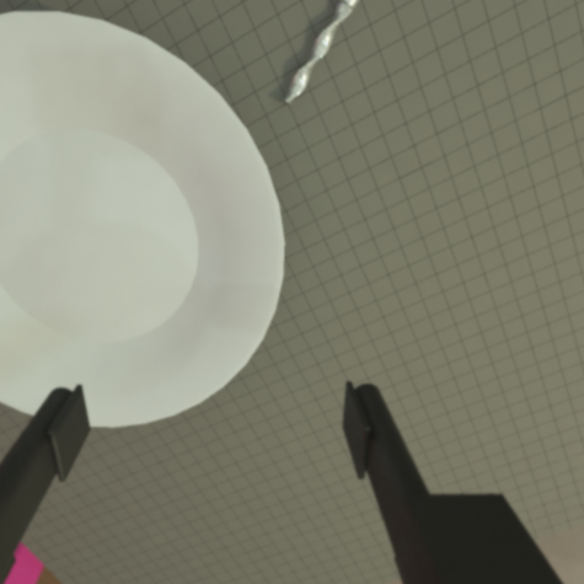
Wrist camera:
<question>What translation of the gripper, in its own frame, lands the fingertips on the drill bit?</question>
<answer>4.6 centimetres to the right; 11.1 centimetres up; 10.5 centimetres forward</answer>
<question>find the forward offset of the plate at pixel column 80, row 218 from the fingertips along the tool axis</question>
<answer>10.9 centimetres</answer>
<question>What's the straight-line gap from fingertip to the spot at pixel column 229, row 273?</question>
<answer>10.0 centimetres</answer>
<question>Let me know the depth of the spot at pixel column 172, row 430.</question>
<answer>26.0 centimetres</answer>
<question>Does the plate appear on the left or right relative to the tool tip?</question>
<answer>Left</answer>
